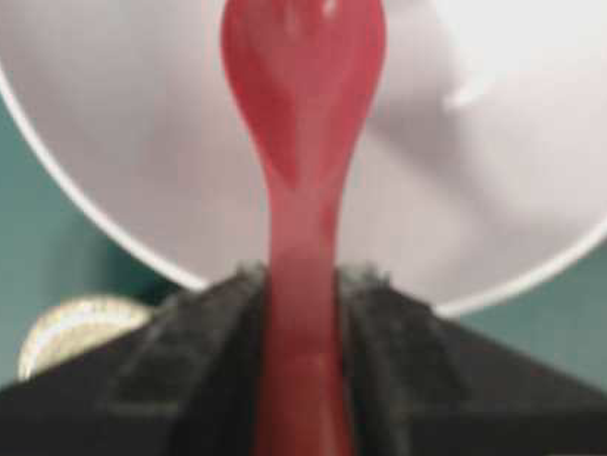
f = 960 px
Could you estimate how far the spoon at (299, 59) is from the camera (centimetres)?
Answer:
17.1 cm.
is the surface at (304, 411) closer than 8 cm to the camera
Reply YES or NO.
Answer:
NO.
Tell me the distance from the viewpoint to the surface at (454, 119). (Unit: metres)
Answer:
0.236 m.
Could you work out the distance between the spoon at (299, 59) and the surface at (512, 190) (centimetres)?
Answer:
7.0 cm.
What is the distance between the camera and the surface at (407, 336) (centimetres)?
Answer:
11.2 cm.
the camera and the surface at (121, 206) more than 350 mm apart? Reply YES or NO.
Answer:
NO.
